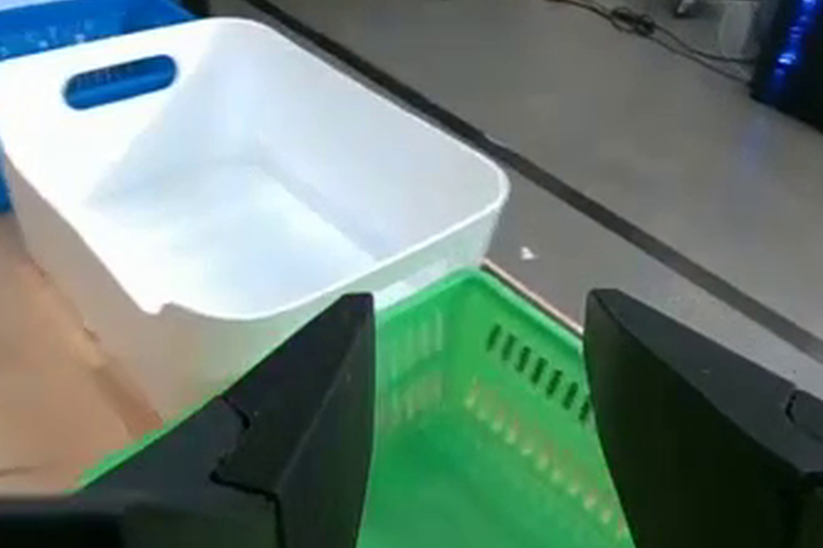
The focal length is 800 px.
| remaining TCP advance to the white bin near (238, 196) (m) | 0.29 |
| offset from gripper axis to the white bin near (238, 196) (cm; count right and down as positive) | [-10, 10] |
